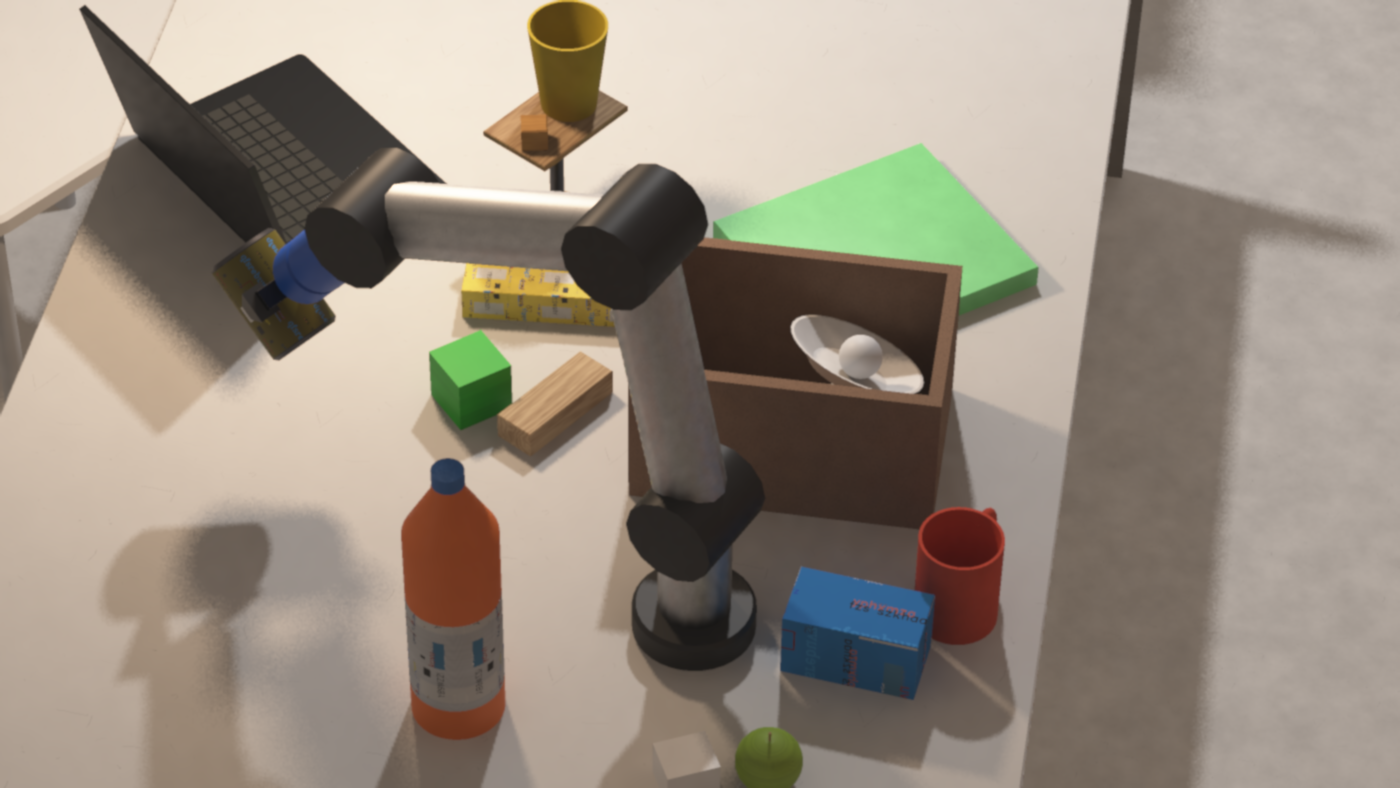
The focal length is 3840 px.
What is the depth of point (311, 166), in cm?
410.2
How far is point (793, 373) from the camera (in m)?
3.89
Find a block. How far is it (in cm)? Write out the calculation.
Location: (555, 403)
Edge pixels: (507, 440), (603, 365)
Span in pixels = sqrt((603 - 507)^2 + (440 - 365)^2) = 122 px
Actual span: about 12.9 cm
Distance from the camera = focal length * actual span / span in pixels = 3840 * 12.9 / 122 = 406.0 cm
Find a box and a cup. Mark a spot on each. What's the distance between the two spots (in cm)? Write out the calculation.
Box: at (857, 633), depth: about 355.1 cm
Cup: at (568, 57), depth: about 390.1 cm
Gap across the image: about 62.9 cm
Depth gap = 390.1 - 355.1 = 35.0 cm
Straight-line distance = sqrt(gap across the image^2 + depth gap^2) = sqrt(62.9^2 + 35.0^2) = 72.0 cm
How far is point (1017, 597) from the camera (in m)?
3.69
